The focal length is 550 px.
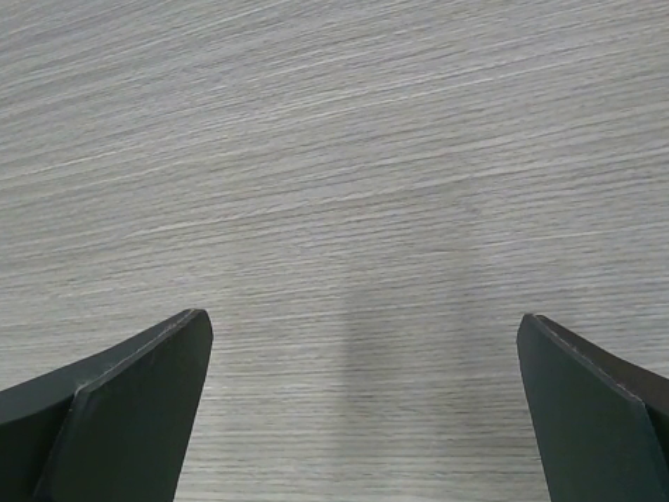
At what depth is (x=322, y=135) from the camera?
10.58 inches

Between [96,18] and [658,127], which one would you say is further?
[96,18]

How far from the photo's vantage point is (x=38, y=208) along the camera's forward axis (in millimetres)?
334

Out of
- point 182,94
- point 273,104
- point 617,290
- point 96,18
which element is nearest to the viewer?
point 617,290

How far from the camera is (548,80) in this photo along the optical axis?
231mm

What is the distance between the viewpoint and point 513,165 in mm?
227

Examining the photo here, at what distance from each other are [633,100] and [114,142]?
0.269 metres

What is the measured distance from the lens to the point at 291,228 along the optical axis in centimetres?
26.2

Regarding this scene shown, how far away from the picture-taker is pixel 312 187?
26.3 centimetres

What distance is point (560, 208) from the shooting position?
215 mm

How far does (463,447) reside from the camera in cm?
20.6

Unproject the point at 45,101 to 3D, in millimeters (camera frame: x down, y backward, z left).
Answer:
(-93, -358, 181)

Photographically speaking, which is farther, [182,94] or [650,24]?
[182,94]

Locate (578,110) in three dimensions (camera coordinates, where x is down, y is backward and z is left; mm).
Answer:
(-58, -222, -101)

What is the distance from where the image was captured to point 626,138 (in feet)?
0.696

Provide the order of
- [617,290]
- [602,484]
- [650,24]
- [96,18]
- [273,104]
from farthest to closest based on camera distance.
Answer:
1. [96,18]
2. [273,104]
3. [650,24]
4. [617,290]
5. [602,484]

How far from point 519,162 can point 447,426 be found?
112 millimetres

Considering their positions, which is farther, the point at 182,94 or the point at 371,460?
the point at 182,94

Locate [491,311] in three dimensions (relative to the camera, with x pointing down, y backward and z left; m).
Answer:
(0.024, -0.215, -0.062)

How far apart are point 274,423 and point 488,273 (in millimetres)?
112

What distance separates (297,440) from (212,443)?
42 mm

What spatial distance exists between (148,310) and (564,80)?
22.3cm
